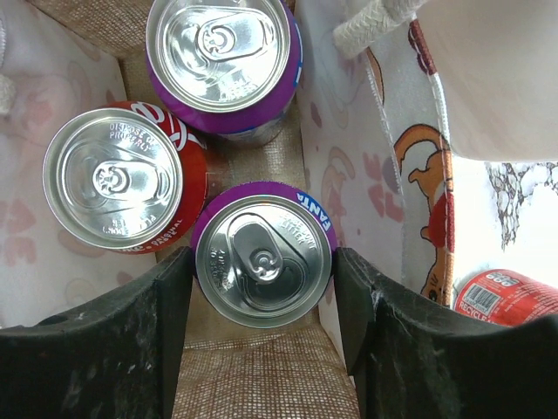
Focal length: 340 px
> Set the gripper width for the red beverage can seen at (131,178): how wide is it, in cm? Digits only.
6.0
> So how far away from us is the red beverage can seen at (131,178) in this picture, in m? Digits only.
0.130
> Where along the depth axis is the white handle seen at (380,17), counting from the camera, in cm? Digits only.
10.0
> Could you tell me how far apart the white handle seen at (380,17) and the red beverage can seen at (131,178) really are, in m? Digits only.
0.102
